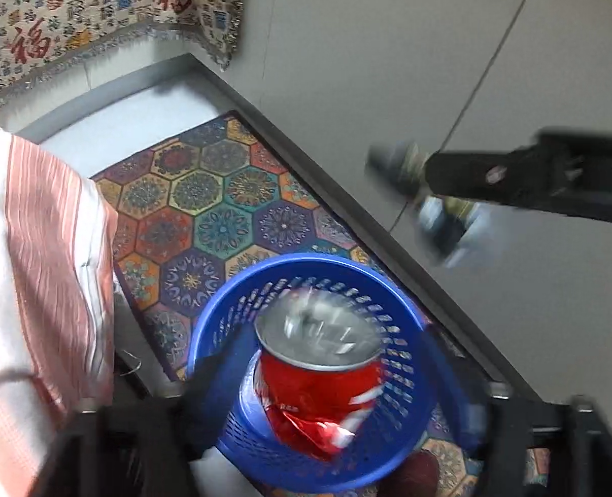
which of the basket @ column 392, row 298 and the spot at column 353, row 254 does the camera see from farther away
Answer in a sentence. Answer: Out of the basket @ column 392, row 298 and the spot at column 353, row 254, the one further from the camera is the spot at column 353, row 254.
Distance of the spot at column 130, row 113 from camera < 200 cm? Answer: yes
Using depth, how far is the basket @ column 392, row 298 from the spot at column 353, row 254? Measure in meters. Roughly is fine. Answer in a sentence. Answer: The real-world distance between the basket @ column 392, row 298 and the spot at column 353, row 254 is approximately 0.32 m.
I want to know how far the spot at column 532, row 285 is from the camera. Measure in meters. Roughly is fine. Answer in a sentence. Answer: The z-distance from the camera to the spot at column 532, row 285 is 0.34 m.
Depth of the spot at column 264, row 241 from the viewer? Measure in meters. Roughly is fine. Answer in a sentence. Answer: Relative to the camera, the spot at column 264, row 241 sits at a depth of 0.61 m.
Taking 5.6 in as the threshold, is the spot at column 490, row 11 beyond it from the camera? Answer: yes
